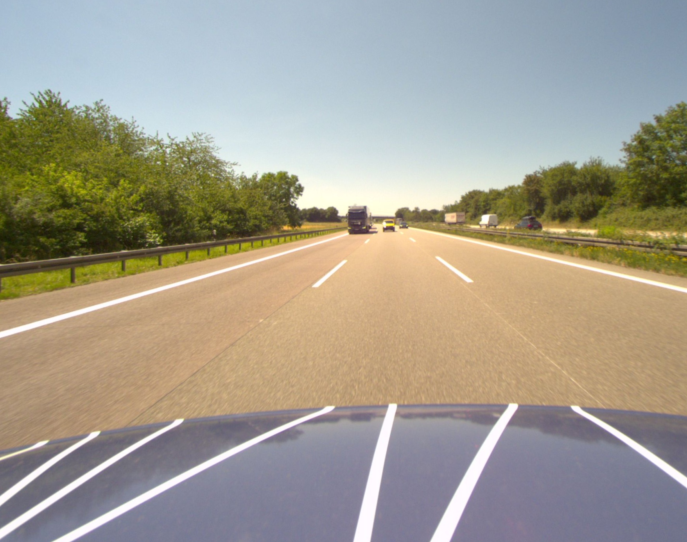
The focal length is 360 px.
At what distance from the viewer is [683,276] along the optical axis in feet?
25.9

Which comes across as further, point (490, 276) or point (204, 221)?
point (204, 221)

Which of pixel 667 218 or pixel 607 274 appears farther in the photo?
pixel 667 218

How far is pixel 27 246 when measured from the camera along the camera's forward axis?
616 inches

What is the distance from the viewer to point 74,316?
311 inches

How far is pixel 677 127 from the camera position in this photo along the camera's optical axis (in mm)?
33305

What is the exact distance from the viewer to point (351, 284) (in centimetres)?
974

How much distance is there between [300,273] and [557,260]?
9274 mm

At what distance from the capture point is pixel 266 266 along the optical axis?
1473 cm

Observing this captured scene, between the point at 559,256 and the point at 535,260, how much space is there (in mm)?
2207

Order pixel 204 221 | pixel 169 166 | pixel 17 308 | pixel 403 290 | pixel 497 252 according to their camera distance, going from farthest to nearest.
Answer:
pixel 204 221, pixel 169 166, pixel 497 252, pixel 17 308, pixel 403 290

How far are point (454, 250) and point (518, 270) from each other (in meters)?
7.40

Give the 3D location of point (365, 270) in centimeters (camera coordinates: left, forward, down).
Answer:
(-83, 1231, -4)

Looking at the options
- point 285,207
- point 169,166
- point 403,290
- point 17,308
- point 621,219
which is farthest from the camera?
point 285,207

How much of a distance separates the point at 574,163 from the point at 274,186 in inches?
2050

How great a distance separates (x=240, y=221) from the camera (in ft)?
117

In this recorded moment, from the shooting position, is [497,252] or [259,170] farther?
[259,170]

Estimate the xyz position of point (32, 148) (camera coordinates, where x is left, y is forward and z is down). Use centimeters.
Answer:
(1876, 2406, -767)

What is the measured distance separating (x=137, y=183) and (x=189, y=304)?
20.2m

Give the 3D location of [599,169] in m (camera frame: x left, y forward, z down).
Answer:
(-40.17, 49.17, -15.61)

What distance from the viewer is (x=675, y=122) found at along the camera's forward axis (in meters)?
37.5

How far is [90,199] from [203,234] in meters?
6.68

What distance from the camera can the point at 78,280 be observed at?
1411 cm
